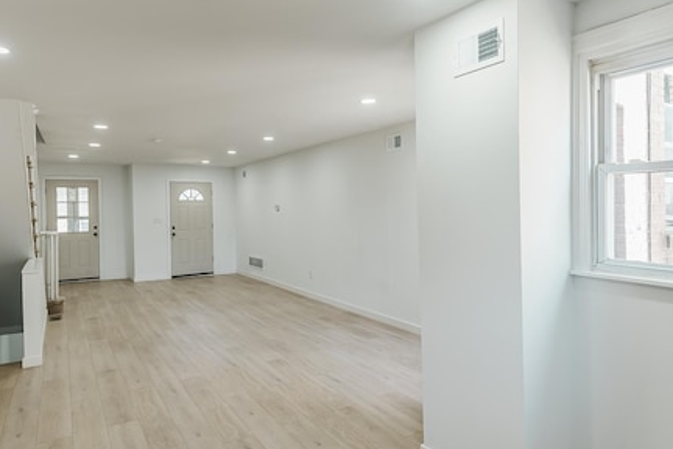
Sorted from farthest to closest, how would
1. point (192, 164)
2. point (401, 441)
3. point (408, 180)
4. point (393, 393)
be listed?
point (192, 164) → point (408, 180) → point (393, 393) → point (401, 441)

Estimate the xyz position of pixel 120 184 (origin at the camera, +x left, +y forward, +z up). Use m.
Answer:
(4.40, 8.74, 0.82)

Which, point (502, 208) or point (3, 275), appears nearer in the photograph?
point (502, 208)

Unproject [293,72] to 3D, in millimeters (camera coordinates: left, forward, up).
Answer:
(304, 3030, 1089)

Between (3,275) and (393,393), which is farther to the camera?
(3,275)

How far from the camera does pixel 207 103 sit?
388 cm

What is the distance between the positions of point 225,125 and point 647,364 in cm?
439

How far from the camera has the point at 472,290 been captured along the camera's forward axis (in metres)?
2.13

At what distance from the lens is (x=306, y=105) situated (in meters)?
4.01

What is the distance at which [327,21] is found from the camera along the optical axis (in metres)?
2.21

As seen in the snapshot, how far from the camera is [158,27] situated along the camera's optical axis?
2.25 meters

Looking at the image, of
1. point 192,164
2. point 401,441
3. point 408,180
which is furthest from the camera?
point 192,164

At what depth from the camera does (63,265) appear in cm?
834

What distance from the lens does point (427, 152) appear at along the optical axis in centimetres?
232

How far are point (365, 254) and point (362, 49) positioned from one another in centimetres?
343

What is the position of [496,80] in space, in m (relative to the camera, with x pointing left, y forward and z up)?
(-0.74, 1.95, 0.67)

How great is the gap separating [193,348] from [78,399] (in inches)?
51.1

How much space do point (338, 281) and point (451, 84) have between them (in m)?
4.39

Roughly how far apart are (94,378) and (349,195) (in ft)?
11.8

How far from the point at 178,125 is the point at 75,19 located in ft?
9.04

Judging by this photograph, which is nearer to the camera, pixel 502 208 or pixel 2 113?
pixel 502 208

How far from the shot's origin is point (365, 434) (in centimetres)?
277

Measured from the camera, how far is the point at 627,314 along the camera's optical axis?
1971 millimetres
